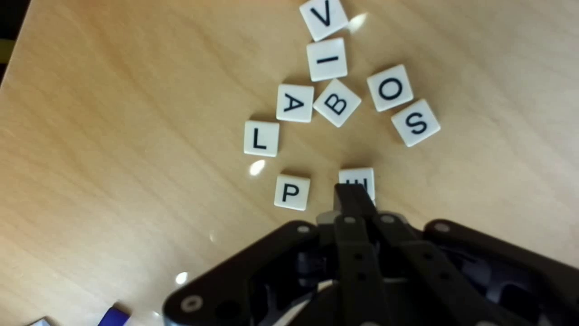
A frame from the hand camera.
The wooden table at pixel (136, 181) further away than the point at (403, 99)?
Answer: yes
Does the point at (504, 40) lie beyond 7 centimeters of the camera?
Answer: yes
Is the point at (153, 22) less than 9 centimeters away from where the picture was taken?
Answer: no
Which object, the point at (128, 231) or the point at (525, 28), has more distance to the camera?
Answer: Looks like the point at (128, 231).
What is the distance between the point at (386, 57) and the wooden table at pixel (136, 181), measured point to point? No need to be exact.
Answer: They're about 16 centimeters apart.
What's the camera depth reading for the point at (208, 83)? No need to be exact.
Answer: The point at (208, 83) sits about 18 centimeters away.
